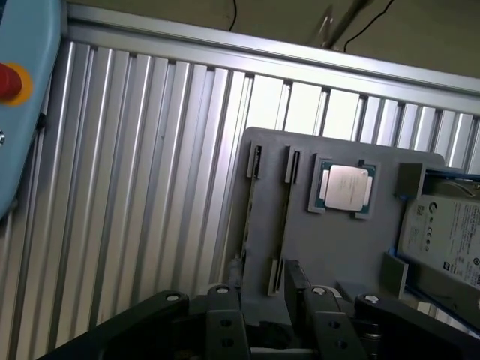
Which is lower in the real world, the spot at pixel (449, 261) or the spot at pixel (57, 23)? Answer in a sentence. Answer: Of the spot at pixel (449, 261) and the spot at pixel (57, 23), the spot at pixel (57, 23) is lower.
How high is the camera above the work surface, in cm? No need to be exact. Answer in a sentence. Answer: The lens's height over the work surface is 31 cm.
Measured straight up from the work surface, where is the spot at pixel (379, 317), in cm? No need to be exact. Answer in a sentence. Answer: Measured up from the work surface, the spot at pixel (379, 317) is at 21 cm.
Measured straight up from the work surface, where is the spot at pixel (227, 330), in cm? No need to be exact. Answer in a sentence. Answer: The spot at pixel (227, 330) is 23 cm above the work surface.
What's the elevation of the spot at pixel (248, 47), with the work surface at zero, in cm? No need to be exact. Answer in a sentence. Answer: Measured up from the work surface, the spot at pixel (248, 47) is at 0 cm.
